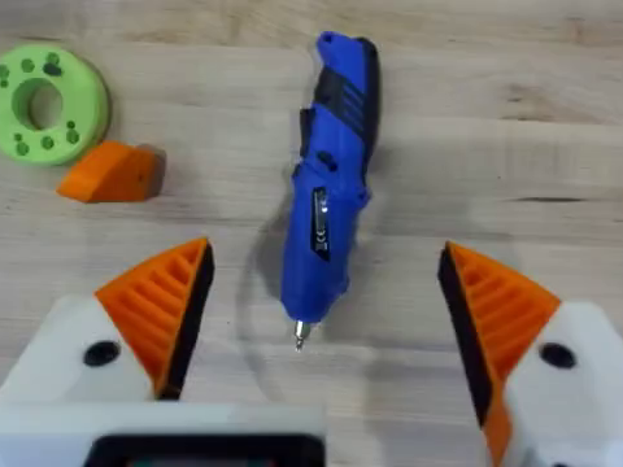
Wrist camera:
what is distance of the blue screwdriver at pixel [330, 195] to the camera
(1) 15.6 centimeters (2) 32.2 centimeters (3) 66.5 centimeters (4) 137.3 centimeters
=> 2
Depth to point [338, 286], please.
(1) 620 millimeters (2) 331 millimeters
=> 2
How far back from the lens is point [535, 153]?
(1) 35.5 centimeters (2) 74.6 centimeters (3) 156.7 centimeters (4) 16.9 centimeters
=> 1
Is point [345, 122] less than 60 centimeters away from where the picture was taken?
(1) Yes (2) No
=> 1
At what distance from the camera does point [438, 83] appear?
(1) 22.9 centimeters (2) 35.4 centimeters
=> 2
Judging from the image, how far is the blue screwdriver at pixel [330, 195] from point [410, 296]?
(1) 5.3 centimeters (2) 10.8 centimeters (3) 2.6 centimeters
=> 2
